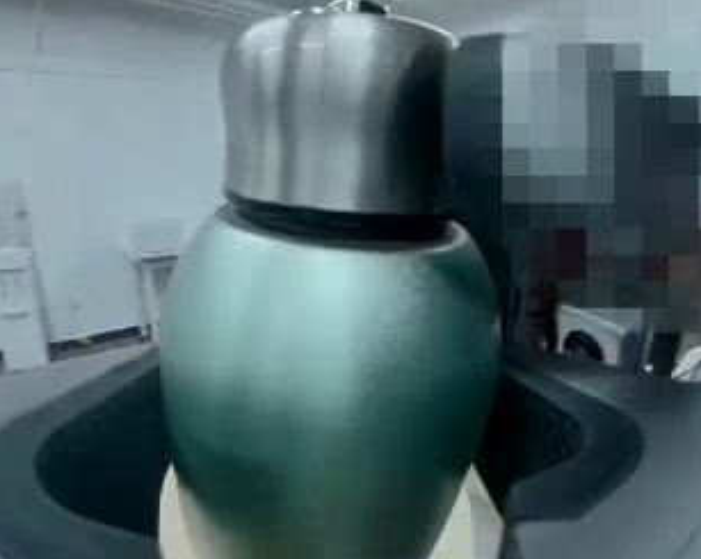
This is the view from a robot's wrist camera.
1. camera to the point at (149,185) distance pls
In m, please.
2.410 metres.
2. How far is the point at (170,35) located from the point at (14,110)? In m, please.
1.398 metres.
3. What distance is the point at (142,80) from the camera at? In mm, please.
2127 millimetres.
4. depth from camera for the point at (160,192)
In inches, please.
98.0 inches.
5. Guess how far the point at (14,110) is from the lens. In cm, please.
155.7 centimetres.
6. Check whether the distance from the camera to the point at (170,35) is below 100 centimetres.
No.
